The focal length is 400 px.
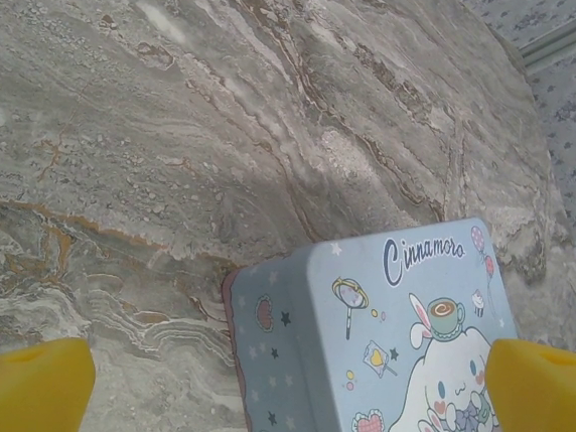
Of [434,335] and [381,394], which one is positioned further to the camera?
[434,335]

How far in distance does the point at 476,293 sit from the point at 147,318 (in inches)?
7.49

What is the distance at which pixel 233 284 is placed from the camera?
20.9cm

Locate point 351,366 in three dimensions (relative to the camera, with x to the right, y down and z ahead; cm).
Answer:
(2.6, 6.2, 16.4)

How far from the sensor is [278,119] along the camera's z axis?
0.278 metres

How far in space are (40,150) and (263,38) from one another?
179 millimetres

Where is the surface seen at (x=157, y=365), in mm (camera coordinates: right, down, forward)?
(-62, 71, 186)

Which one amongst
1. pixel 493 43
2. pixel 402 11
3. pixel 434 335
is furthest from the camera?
pixel 493 43

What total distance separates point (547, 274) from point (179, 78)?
0.532 m

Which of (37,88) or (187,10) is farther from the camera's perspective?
(187,10)

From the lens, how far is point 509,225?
1.616 ft

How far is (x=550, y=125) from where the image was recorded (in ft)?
2.342

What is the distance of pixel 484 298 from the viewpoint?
247 millimetres

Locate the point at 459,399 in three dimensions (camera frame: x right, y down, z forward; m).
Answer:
(0.089, 0.095, 0.206)

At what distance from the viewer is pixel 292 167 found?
27.6 centimetres

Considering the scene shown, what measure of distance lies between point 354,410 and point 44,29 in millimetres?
226

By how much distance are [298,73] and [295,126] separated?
1.91 inches

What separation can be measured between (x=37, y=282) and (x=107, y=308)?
31 mm

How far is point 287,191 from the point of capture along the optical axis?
0.874ft

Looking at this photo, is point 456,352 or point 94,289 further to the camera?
point 456,352

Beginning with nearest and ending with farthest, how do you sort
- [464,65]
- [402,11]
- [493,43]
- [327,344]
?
[327,344], [402,11], [464,65], [493,43]

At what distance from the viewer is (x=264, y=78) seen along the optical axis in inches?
11.00

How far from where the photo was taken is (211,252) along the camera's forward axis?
21.9cm
